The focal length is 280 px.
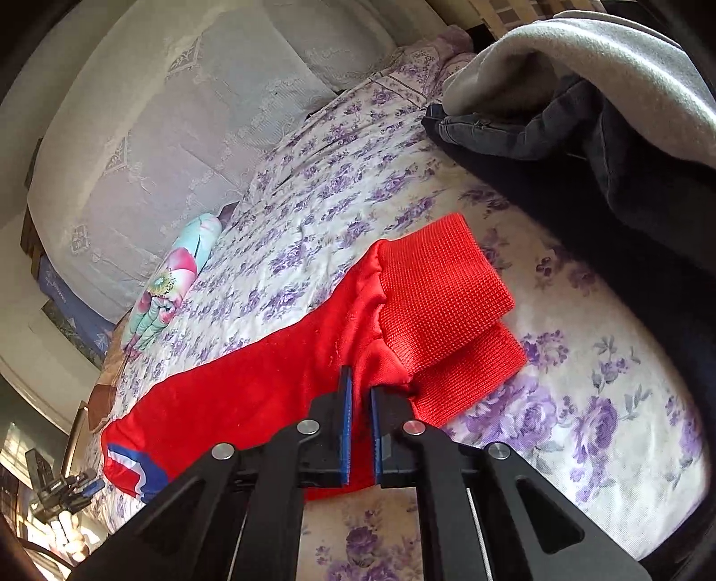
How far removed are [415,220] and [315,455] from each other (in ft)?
0.654

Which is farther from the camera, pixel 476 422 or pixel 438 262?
pixel 438 262

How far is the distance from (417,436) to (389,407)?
0.018 m

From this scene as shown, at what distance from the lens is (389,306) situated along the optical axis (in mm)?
115

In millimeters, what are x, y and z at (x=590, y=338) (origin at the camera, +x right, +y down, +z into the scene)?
(93, 14, 83)

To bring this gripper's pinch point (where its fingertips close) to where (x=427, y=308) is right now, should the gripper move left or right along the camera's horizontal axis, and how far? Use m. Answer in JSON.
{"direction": "right", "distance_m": 0.025}

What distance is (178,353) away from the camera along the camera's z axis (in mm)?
424

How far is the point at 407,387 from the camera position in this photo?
100 mm

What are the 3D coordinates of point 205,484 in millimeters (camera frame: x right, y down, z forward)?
(-39, 45, 50)

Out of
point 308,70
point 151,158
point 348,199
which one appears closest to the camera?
point 348,199

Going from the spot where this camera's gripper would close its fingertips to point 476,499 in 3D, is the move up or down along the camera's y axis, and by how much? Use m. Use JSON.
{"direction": "down", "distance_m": 0.019}

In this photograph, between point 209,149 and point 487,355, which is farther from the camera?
point 209,149

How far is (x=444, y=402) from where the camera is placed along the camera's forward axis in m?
0.101

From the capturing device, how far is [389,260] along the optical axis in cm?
12.8

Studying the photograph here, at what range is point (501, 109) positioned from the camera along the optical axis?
6.22 inches

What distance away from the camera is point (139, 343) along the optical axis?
2.210 ft

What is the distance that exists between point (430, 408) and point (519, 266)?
88mm

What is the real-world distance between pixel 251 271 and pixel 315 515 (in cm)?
36.1

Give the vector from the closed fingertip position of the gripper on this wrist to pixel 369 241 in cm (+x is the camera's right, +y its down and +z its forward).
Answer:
(0.8, -9.4, 11.9)

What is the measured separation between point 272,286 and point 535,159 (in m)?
0.294

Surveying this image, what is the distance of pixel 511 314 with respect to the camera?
0.379ft

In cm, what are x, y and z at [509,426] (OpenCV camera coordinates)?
(5.7, 4.6, 8.6)

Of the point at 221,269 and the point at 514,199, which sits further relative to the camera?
the point at 221,269

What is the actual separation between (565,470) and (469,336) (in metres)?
0.065

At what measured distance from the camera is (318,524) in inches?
4.08

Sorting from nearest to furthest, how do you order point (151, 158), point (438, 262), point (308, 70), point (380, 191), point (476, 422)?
point (476, 422), point (438, 262), point (380, 191), point (308, 70), point (151, 158)

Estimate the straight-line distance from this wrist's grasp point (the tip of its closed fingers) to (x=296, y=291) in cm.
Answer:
16.8
